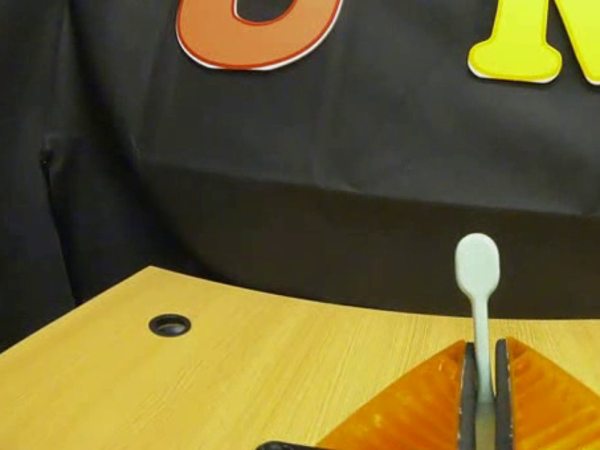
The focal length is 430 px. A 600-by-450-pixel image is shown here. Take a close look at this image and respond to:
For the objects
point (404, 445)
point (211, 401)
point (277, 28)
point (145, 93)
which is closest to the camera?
point (404, 445)

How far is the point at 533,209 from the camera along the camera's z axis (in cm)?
41.4

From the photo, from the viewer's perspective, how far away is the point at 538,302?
0.447 m

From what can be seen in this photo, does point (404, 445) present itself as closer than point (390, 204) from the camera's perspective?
Yes

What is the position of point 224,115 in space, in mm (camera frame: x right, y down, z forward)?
(-107, -152, 538)

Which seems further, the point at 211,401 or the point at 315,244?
the point at 315,244

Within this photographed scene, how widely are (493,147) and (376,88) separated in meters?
0.156

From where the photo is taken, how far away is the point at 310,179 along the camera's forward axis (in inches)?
19.96

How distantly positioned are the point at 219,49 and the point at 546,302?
0.561m

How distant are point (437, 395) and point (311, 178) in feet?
1.355

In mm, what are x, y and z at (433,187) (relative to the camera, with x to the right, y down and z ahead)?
(148, -48, 453)

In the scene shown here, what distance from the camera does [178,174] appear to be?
58.4cm

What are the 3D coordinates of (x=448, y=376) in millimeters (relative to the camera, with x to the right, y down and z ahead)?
(42, 56, 122)

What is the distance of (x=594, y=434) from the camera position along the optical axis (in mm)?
72

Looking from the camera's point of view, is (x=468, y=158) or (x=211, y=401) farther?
(x=468, y=158)

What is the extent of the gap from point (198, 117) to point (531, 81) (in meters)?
0.429

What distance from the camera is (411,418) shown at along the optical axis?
10.1 centimetres

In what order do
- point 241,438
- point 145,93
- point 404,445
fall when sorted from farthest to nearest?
point 145,93, point 241,438, point 404,445

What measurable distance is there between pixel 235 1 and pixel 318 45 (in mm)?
155

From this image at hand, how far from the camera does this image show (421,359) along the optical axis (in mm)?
414

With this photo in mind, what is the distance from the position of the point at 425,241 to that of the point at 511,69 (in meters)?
0.247

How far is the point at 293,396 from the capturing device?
0.370 metres

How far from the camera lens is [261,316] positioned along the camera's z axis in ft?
1.663
